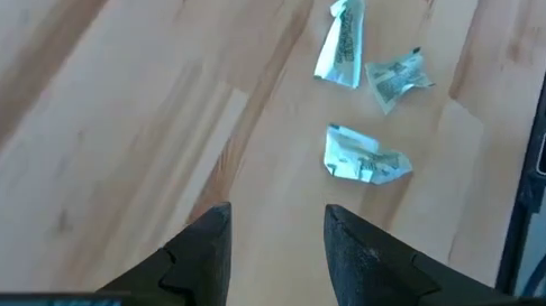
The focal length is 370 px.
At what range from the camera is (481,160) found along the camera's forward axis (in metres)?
0.284

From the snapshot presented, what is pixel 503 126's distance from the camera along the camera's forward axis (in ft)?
0.989

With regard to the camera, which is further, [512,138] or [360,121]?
[512,138]

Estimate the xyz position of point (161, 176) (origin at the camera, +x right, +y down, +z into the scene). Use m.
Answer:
(-0.056, 0.012, 0.180)

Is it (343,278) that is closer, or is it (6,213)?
(343,278)

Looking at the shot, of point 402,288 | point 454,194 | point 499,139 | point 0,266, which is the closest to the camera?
point 402,288

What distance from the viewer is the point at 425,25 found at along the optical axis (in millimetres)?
277

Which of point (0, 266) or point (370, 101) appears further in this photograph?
point (370, 101)

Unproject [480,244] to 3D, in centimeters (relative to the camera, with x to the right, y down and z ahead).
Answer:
(15.1, 6.7, 27.2)

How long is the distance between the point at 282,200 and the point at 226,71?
79 mm

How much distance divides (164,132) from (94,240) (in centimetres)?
6.1

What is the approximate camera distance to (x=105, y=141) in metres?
0.170

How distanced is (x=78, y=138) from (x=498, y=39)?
326 mm

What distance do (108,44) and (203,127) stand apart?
2.47 inches

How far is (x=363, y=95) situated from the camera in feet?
0.795

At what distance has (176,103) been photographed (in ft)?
0.616

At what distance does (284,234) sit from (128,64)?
12.3 centimetres

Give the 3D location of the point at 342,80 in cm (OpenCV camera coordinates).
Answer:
(4.3, -4.6, 23.4)

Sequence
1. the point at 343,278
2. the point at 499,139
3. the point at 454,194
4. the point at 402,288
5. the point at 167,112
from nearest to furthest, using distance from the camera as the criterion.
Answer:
the point at 402,288 → the point at 343,278 → the point at 167,112 → the point at 454,194 → the point at 499,139

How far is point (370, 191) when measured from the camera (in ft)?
0.770

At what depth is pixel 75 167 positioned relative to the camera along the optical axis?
163 millimetres

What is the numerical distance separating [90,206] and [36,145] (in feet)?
0.120

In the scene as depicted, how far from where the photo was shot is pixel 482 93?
29.5 cm
